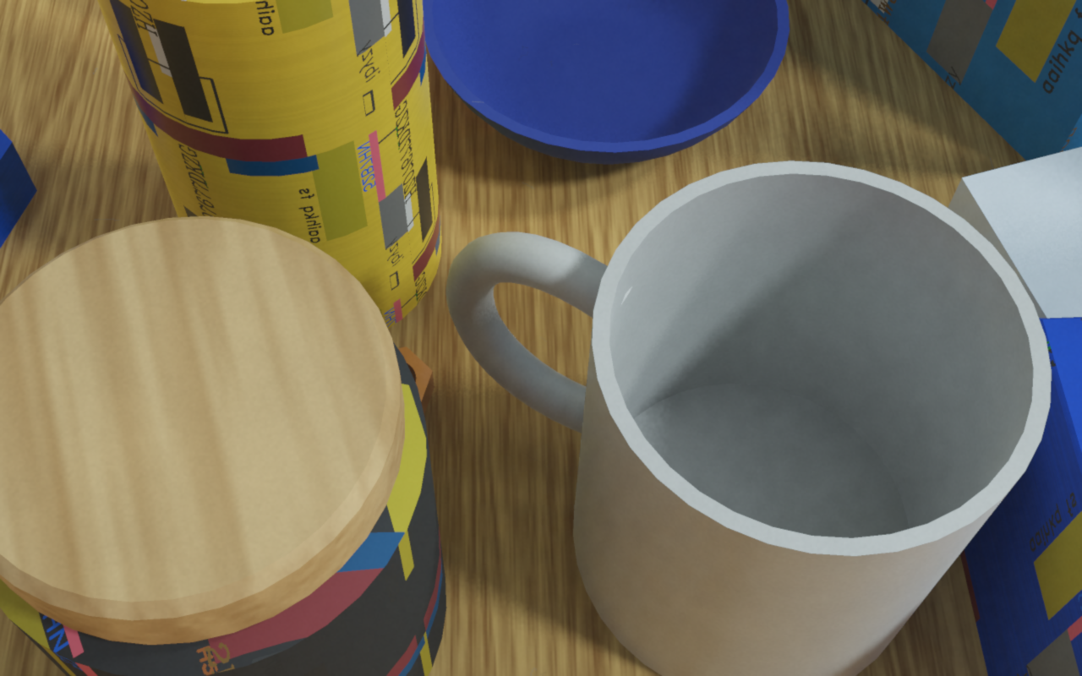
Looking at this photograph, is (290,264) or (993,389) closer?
(290,264)

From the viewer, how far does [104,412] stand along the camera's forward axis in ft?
0.650

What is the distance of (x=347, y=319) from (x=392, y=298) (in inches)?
4.03

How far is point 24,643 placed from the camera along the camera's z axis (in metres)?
0.283

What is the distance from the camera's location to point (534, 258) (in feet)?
0.809

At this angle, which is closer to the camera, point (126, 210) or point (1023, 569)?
point (1023, 569)

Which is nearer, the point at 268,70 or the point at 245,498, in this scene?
the point at 245,498

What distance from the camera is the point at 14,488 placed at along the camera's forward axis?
7.54 inches

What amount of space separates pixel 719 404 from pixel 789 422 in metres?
0.017

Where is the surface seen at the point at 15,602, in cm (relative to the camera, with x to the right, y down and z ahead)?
(-8.1, 4.1, 20.1)

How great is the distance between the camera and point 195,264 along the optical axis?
0.697 feet

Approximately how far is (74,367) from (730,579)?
0.371 feet

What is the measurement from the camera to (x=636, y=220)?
344mm

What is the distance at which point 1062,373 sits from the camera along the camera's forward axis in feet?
0.799

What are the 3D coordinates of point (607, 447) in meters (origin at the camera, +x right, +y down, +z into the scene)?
(0.012, 0.019, 0.228)

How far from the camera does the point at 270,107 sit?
24.0 cm

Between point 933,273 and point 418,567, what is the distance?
0.370 feet
